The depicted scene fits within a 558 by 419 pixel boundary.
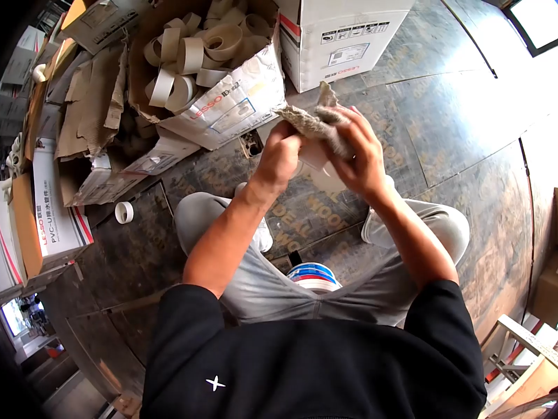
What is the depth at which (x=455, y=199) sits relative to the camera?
0.737 m

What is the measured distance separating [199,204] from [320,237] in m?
0.558

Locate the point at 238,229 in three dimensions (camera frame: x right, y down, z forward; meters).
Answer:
(-0.061, 0.029, 0.316)

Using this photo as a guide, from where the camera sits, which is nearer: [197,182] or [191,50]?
[191,50]

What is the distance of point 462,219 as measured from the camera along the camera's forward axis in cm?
31.6

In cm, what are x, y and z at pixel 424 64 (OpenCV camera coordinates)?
(69.1, -71.1, 67.6)

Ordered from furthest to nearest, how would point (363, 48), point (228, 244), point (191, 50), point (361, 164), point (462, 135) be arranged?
point (462, 135) → point (363, 48) → point (191, 50) → point (228, 244) → point (361, 164)

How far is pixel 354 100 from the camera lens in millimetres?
748

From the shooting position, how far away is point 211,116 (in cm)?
53.6

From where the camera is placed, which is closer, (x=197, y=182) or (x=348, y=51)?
(x=348, y=51)

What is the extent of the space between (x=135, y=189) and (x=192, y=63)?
2.316ft

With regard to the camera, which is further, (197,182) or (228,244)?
(197,182)

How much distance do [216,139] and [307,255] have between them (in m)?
0.565

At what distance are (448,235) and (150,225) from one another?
110.1 centimetres

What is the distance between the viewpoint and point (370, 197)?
1.023 ft

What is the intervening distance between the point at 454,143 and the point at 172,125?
1.115 metres

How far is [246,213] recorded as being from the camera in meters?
0.310

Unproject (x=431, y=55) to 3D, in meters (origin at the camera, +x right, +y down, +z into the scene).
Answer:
(0.756, -0.795, 0.661)

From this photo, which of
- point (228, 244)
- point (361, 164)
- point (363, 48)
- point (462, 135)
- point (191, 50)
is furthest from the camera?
point (462, 135)

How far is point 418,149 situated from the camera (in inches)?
29.07

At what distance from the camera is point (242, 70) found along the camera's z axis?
0.428 metres

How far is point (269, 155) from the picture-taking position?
28.6 centimetres

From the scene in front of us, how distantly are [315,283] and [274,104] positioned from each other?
60.8 centimetres
